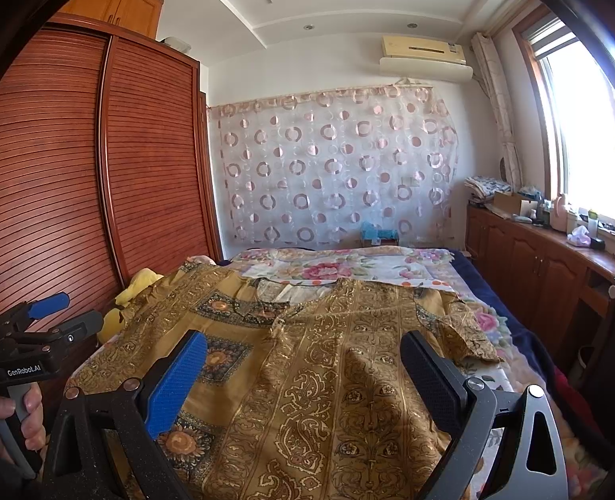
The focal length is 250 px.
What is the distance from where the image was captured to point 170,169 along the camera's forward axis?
1.084 meters

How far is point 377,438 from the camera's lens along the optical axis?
7.12 inches

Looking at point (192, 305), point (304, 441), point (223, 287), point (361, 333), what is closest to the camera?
point (304, 441)

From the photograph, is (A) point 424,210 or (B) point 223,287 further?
(A) point 424,210

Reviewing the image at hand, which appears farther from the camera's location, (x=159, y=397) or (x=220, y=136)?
(x=220, y=136)

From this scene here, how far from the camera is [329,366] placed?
0.285 metres

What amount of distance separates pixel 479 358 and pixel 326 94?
2.227 metres

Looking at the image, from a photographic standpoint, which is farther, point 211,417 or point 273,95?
point 273,95

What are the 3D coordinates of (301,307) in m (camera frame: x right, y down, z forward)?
(-0.010, 0.104, 0.441)

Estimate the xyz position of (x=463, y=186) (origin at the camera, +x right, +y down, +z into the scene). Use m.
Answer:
(1.405, -0.596, 1.846)

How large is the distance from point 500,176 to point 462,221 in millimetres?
636

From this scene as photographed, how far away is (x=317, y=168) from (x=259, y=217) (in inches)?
28.04

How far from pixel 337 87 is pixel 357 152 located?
646mm

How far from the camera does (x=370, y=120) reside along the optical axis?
1871 mm

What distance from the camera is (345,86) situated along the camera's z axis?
72.06 inches

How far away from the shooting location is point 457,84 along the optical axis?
5.180ft

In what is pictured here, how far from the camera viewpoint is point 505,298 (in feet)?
4.099

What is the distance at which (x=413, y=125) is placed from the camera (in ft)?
5.898

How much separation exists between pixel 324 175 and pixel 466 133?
1.417 metres

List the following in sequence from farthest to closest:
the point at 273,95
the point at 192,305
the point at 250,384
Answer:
1. the point at 273,95
2. the point at 192,305
3. the point at 250,384

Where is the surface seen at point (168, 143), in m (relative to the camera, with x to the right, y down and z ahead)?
(-0.711, -0.562, 1.042)

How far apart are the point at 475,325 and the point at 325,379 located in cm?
25.8

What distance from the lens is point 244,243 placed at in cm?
240.2
